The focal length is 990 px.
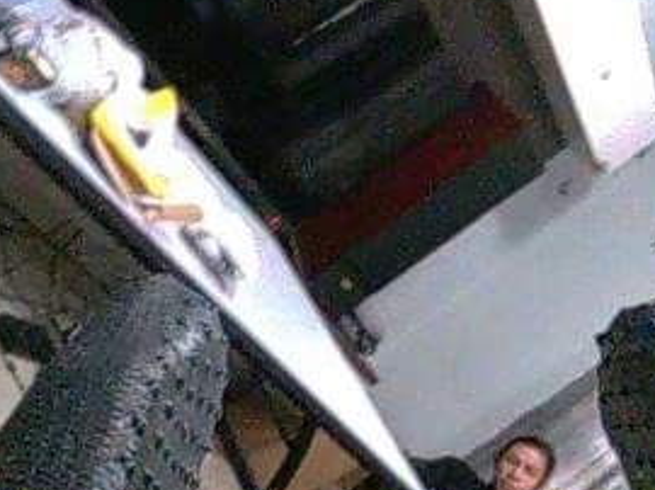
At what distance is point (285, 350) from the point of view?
1142mm

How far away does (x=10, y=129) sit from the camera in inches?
31.74

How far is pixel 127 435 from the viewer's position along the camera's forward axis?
71 millimetres

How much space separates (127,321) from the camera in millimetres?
89

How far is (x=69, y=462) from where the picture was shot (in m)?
0.067

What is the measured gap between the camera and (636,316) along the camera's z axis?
0.097 meters

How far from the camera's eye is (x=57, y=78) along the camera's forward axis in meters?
0.837

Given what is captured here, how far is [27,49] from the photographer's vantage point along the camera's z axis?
80.5cm
